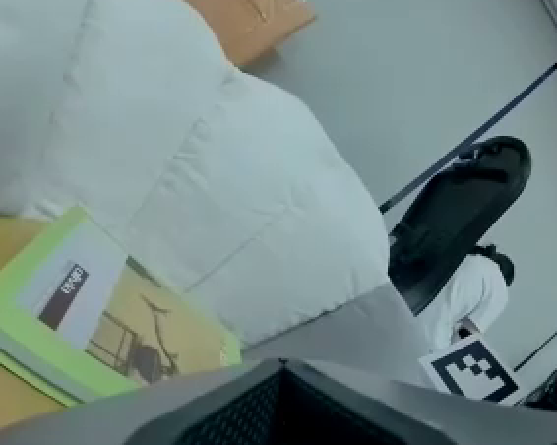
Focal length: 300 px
Operator: Looking at this photo, what's the depth of the spot at pixel 152,186? In feet, please. Round it.
Robot: About 1 ft.
Operator: whats closer to the camera the spot at pixel 229,54 or the spot at pixel 510,304
Robot: The spot at pixel 229,54.
Operator: What's the distance from my viewpoint to the spot at pixel 315,58? In feet, please. Round it.
Robot: About 4 ft.
Operator: Depth check: which is nearer the camera, the spot at pixel 349,117 or the spot at pixel 422,219?
Robot: The spot at pixel 422,219.
Operator: I'd like the distance from the camera to the spot at pixel 404,42. In feet, please. Round it.
Robot: About 4 ft.
